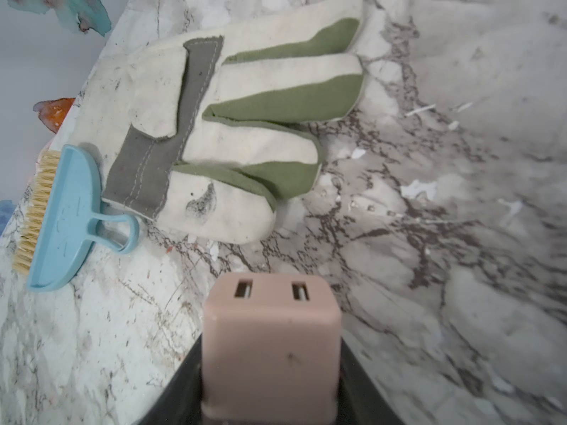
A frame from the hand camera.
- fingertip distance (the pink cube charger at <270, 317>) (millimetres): 38
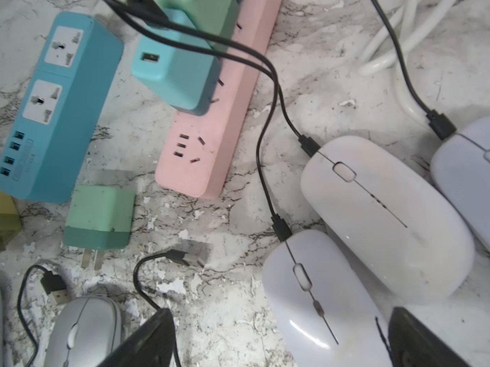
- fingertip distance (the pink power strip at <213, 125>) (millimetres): 124
